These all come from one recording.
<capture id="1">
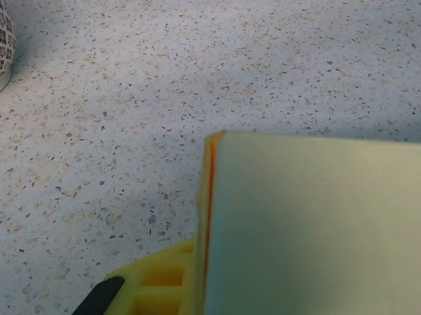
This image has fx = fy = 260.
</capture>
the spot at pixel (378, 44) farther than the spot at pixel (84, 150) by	4 cm.
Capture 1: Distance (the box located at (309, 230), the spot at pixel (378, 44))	22 cm.
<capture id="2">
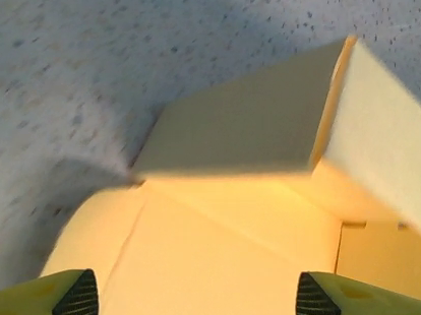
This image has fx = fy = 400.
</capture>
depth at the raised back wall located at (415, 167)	13 cm.
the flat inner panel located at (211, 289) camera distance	20 cm.
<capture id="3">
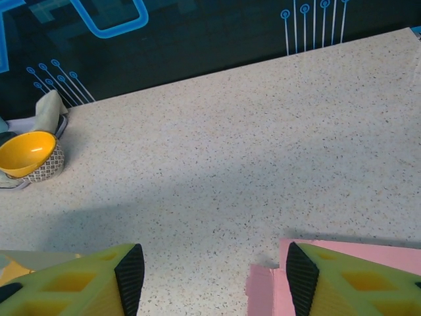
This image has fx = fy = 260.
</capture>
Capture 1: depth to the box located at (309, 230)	4 cm.
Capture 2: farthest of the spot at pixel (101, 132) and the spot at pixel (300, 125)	The spot at pixel (101, 132).
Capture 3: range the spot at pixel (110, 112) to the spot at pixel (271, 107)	39 cm.
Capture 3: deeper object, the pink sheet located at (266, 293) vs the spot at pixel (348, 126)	The spot at pixel (348, 126).
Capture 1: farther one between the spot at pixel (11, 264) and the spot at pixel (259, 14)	The spot at pixel (259, 14).
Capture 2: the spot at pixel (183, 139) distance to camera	16 cm.
